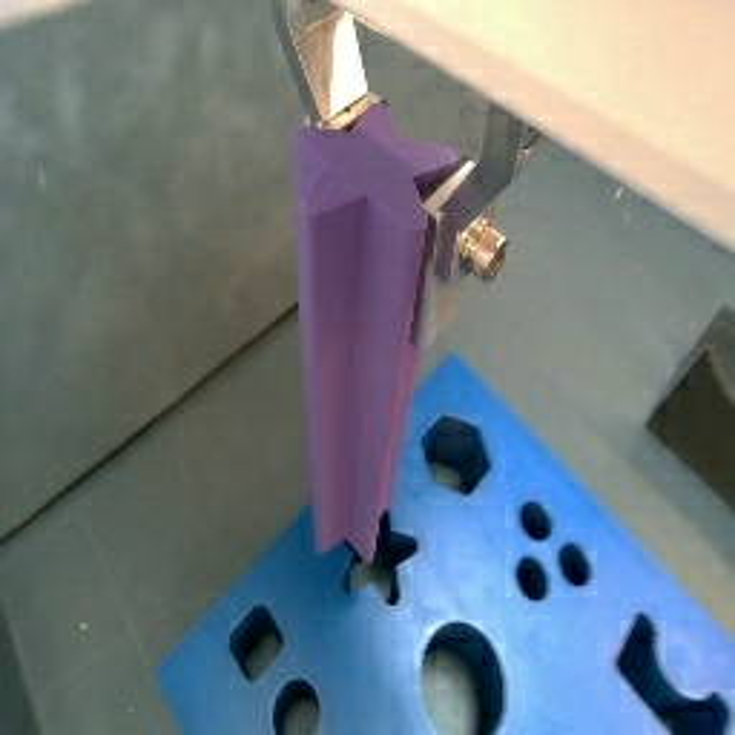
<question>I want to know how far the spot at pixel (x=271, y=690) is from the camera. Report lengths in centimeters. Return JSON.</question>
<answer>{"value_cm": 21.7}</answer>
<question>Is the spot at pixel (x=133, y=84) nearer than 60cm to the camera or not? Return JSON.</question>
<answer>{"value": true}</answer>
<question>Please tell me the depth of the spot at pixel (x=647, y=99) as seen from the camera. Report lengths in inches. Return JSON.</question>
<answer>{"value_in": 2.4}</answer>
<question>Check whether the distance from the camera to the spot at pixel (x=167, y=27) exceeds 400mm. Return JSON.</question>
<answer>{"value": false}</answer>
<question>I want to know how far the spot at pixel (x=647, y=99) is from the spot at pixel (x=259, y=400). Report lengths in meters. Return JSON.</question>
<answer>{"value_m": 0.315}</answer>
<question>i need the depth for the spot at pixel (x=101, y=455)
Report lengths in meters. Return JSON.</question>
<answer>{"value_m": 0.315}</answer>
